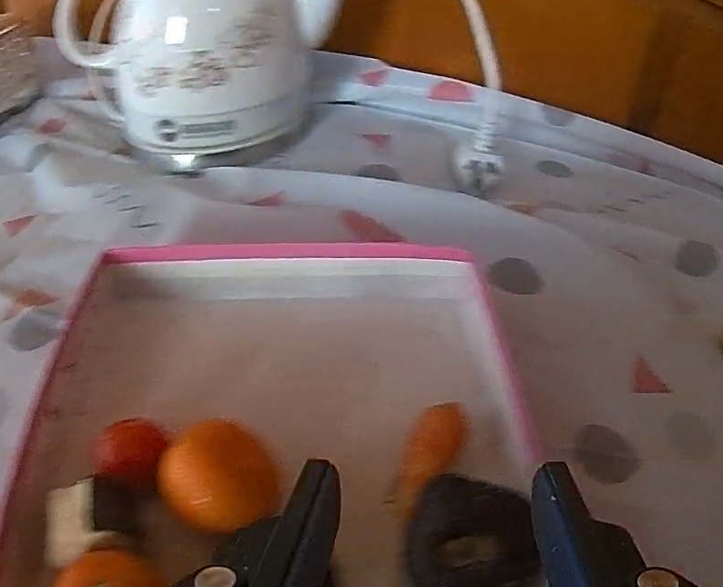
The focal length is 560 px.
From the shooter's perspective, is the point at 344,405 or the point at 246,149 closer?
the point at 344,405

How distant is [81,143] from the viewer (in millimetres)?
401

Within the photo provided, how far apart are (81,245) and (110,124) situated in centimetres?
17.9

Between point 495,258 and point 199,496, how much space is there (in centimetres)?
21.2

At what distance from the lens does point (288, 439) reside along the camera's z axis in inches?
8.43

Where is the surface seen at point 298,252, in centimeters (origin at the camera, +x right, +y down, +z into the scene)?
(-3.1, -2.0, 26.8)

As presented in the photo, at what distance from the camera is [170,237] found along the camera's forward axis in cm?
30.3

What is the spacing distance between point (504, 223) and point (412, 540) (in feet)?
0.674

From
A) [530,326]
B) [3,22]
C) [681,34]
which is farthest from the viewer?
[3,22]

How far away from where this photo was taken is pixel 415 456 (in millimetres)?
198

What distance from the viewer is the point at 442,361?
24.9 centimetres

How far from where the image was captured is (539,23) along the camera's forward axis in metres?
0.410

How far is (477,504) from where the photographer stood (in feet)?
0.532

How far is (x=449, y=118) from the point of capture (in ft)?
1.447

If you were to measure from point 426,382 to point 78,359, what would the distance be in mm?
154

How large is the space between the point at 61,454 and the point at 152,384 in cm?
5.2

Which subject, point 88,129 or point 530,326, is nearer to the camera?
point 530,326

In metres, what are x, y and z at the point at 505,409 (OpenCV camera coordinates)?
(0.057, 0.047, 0.215)

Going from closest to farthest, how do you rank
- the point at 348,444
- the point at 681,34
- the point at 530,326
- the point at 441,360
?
the point at 348,444 < the point at 441,360 < the point at 530,326 < the point at 681,34

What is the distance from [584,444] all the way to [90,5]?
2.102 feet

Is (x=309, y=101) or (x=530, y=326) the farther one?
(x=309, y=101)

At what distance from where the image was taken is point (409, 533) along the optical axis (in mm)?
167

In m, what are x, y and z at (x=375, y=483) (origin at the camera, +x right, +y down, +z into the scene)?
(0.004, 0.071, 0.201)
